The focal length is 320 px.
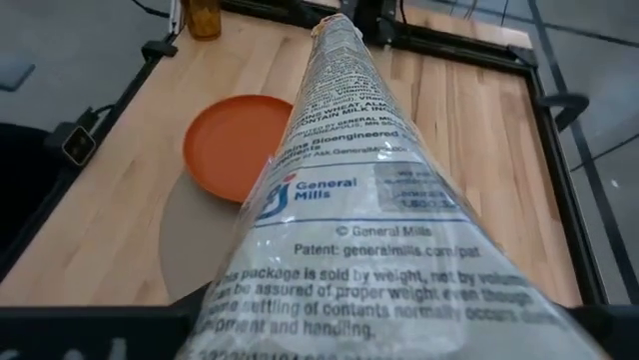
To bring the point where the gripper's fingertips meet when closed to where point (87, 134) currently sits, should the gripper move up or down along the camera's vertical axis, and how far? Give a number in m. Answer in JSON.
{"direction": "up", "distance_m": 0.084}

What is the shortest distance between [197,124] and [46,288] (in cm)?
27.4

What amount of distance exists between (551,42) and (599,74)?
403mm

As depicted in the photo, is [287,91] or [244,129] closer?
[244,129]

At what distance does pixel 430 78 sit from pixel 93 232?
0.638 metres

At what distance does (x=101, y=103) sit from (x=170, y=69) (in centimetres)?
13.1

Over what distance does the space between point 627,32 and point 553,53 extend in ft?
2.961

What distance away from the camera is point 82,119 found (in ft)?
1.461

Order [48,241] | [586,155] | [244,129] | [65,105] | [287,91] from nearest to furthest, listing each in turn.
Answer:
[48,241] < [244,129] < [287,91] < [65,105] < [586,155]

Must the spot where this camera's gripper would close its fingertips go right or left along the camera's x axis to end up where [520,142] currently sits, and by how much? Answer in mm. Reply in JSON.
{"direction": "right", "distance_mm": 365}

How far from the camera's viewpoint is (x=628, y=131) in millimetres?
1965

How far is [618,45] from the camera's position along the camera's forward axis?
2505 mm

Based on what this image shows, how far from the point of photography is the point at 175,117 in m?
0.523

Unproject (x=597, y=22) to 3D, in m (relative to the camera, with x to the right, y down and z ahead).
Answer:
(2.353, -1.333, 2.671)

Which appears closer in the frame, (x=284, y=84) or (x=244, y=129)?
(x=244, y=129)

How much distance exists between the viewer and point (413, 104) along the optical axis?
608 mm

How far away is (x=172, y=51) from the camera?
23.52 inches

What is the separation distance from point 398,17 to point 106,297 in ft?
2.540

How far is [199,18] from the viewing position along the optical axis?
0.600 meters

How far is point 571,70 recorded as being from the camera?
7.413ft

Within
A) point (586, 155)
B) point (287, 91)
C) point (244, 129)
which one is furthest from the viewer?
point (586, 155)

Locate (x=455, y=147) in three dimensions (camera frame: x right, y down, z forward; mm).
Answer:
(244, -60, 563)

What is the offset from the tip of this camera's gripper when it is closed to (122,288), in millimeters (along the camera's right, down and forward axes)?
(-241, 108, 269)

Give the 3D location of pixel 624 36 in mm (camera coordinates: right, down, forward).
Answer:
(2490, -1174, 2585)

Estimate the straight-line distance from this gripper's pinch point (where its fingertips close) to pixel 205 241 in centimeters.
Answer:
35.1

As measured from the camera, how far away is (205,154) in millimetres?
472

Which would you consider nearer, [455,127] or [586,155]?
[455,127]
